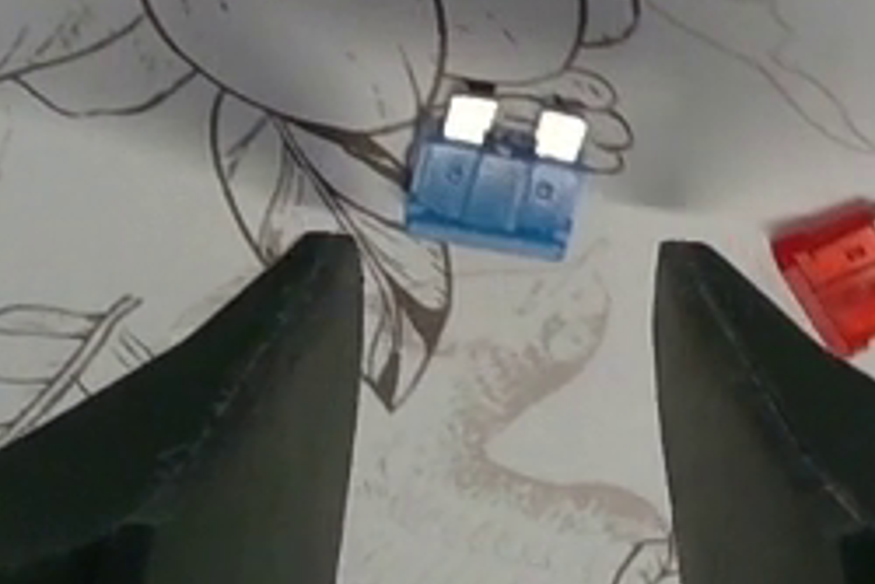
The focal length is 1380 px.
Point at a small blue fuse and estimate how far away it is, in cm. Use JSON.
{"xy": [491, 183], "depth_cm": 15.6}
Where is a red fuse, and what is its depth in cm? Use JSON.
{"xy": [862, 267], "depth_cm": 16.3}
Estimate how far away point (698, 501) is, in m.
0.109
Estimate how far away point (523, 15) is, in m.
0.145
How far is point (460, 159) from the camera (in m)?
0.155
